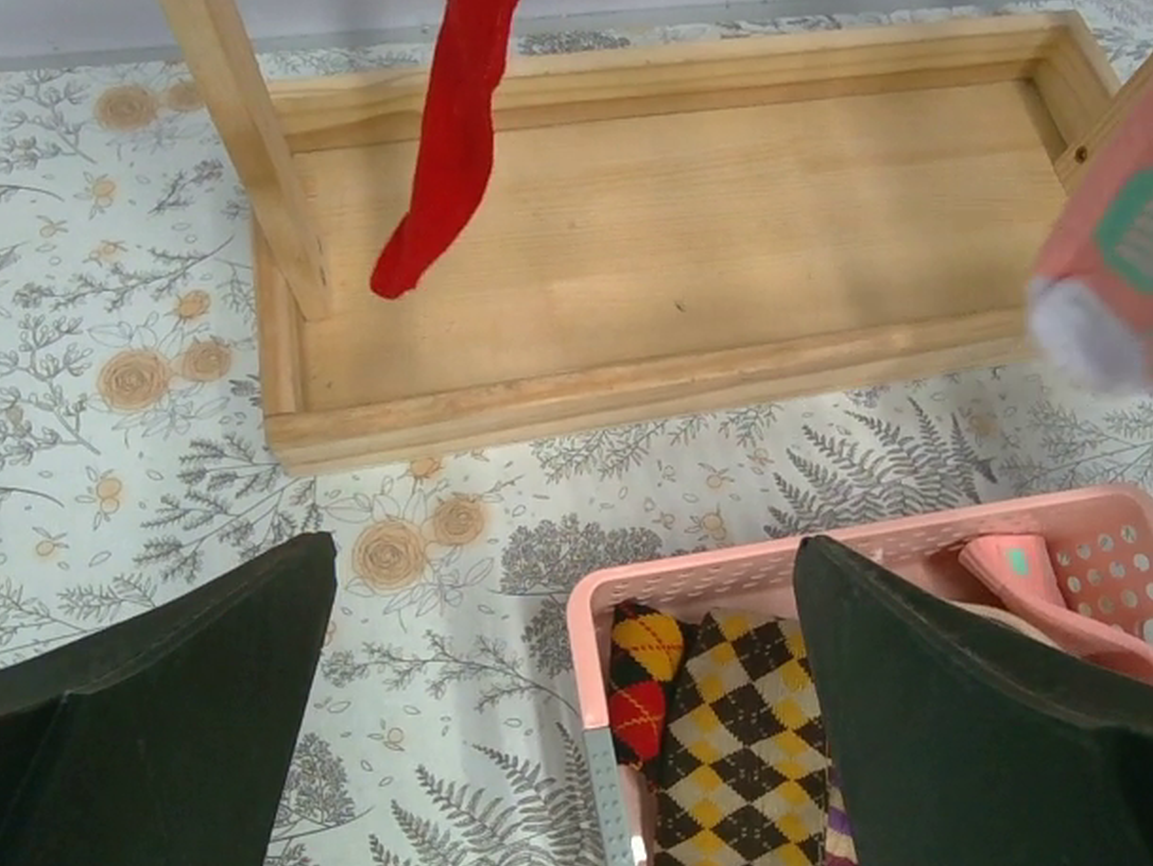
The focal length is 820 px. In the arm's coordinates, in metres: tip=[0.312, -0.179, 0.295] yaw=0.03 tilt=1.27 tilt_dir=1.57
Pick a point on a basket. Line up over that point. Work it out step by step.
Basket: at (1123, 570)
Spot straight below the gripper: (523, 701)
Error right in the image ≈ 0.300 m
Error up in the image ≈ 0.060 m
Image right, in the arm's axes = (cos(yaw), sin(yaw)) = (cos(0.03), sin(0.03)) = (1.000, 0.030)
Image up, in the arm's axes = (-sin(yaw), cos(yaw)) = (-0.030, 1.000)
Move = error right × image right + error up × image up = 0.300 × (1.000, 0.030) + 0.060 × (-0.030, 1.000) = (0.298, 0.069) m
Target = tip + move = (0.312, -0.179) + (0.298, 0.069) = (0.610, -0.110) m
Distance to move = √(0.298² + 0.069²) = 0.306 m
Lined up already (within 0.02 m)? 0.306 ≥ 0.02, so no
